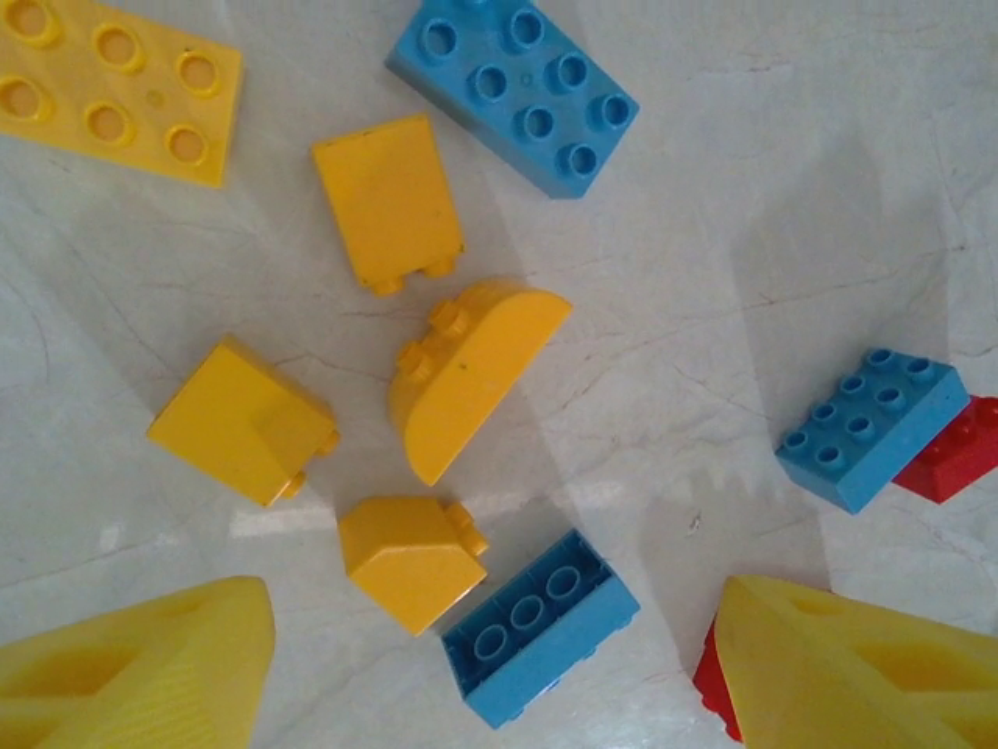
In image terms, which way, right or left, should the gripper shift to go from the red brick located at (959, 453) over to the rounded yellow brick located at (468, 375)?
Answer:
Left
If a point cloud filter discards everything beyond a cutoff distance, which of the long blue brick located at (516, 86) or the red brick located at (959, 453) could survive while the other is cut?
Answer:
The long blue brick
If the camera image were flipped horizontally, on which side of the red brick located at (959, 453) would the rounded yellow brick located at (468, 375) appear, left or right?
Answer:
Right
